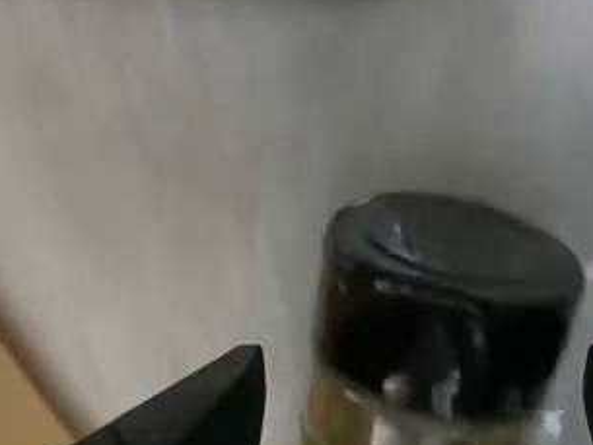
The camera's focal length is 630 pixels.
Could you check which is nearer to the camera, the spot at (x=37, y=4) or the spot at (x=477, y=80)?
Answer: The spot at (x=477, y=80)
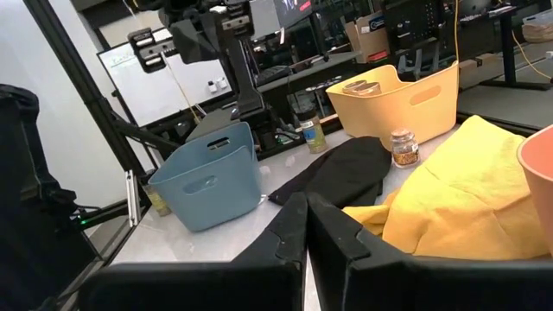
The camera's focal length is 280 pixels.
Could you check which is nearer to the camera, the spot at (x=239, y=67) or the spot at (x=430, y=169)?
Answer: The spot at (x=430, y=169)
